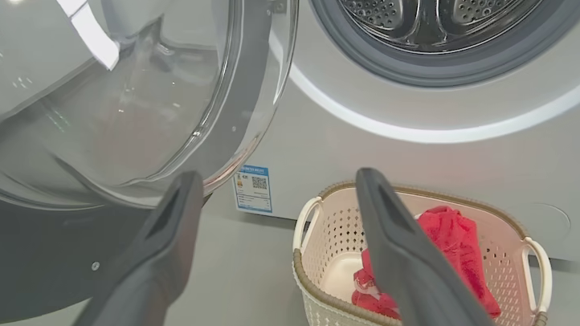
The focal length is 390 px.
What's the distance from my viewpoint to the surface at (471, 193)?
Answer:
590 mm
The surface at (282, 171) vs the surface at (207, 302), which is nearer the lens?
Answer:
the surface at (207, 302)
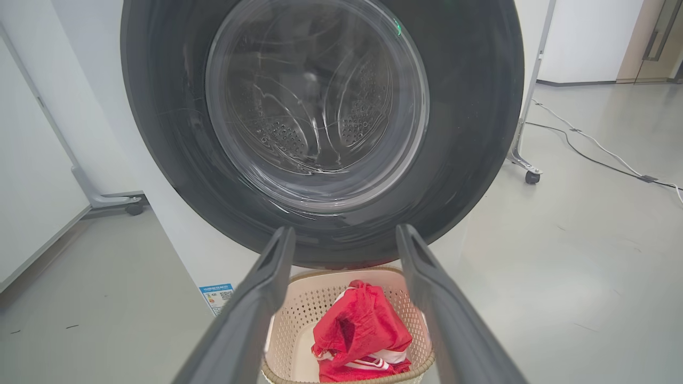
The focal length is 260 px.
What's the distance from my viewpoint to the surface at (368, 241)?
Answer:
426 mm
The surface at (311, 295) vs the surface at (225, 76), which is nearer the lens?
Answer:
the surface at (225, 76)
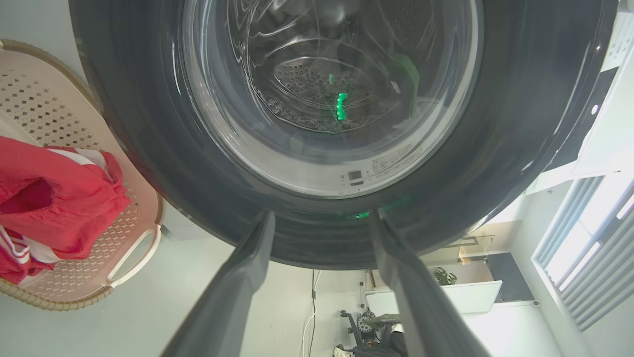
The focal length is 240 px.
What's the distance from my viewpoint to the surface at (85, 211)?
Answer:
253 mm
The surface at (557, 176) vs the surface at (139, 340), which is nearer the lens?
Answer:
the surface at (557, 176)
